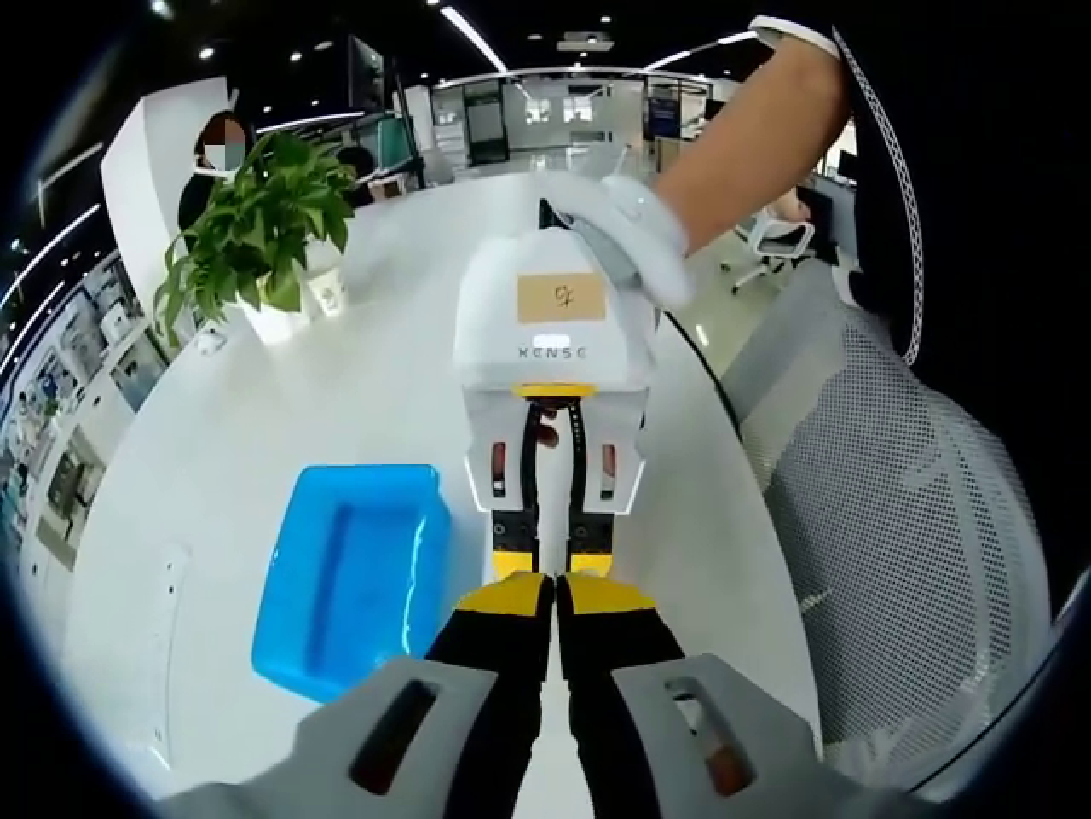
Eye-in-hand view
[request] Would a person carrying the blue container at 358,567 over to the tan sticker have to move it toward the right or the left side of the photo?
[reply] Right
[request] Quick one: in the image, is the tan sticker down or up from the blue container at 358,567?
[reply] Up
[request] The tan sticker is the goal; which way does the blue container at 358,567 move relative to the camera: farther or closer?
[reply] Closer
